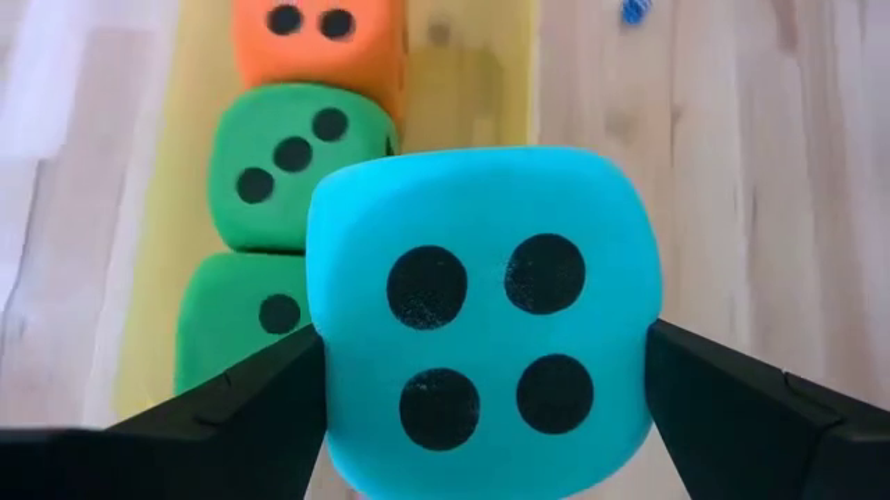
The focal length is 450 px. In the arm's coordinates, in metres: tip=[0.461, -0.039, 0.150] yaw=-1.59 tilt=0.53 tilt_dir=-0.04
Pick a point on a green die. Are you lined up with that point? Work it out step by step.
Green die: at (245, 307)
Where the gripper would land: (490, 332)
Gap right in the picture ≈ -0.092 m
Gap up in the picture ≈ 0.011 m
Picture right, in the arm's axes = (cos(yaw), sin(yaw)) = (cos(-1.59), sin(-1.59)) = (-0.019, -1.000)
Picture up, in the arm's axes = (-sin(yaw), cos(yaw)) = (1.000, -0.019)
Move = gap right * picture right + gap up * picture up = -0.092 * (-0.019, -1.000) + 0.011 * (1.000, -0.019) = (0.013, 0.092) m
New position = tip + move = (0.461, -0.039) + (0.013, 0.092) = (0.474, 0.053) m
Distance to move = sqrt(0.013^2 + 0.092^2) = 0.093 m
Lined up (within 0.02 m)? 0.093 >= 0.02, so no
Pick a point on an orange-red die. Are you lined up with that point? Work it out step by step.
Orange-red die: at (328, 42)
Where the gripper would land: (490, 332)
Gap right in the picture ≈ -0.065 m
Gap up in the picture ≈ 0.134 m
Picture right, in the arm's axes = (cos(yaw), sin(yaw)) = (cos(-1.59), sin(-1.59)) = (-0.019, -1.000)
Picture up, in the arm's axes = (-sin(yaw), cos(yaw)) = (1.000, -0.019)
Move = gap right * picture right + gap up * picture up = -0.065 * (-0.019, -1.000) + 0.134 * (1.000, -0.019) = (0.135, 0.062) m
New position = tip + move = (0.461, -0.039) + (0.135, 0.062) = (0.596, 0.023) m
Distance to move = sqrt(0.135^2 + 0.062^2) = 0.149 m
Lined up (within 0.02 m)? 0.149 >= 0.02, so no
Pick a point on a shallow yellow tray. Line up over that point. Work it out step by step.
Shallow yellow tray: at (470, 34)
Where the gripper would land: (490, 332)
Gap right in the picture ≈ 0.006 m, ignoring height (the point only appears left of the landing spot because of the viewpoint)
Gap up in the picture ≈ 0.199 m
Picture right, in the arm's axes = (cos(yaw), sin(yaw)) = (cos(-1.59), sin(-1.59)) = (-0.019, -1.000)
Picture up, in the arm's axes = (-sin(yaw), cos(yaw)) = (1.000, -0.019)
Move = gap right * picture right + gap up * picture up = 0.006 * (-0.019, -1.000) + 0.199 * (1.000, -0.019) = (0.199, -0.010) m
New position = tip + move = (0.461, -0.039) + (0.199, -0.010) = (0.660, -0.049) m
Distance to move = sqrt(0.199^2 + (-0.010)^2) = 0.199 m
Lined up already (within 0.02 m)? 0.199 >= 0.02, so no
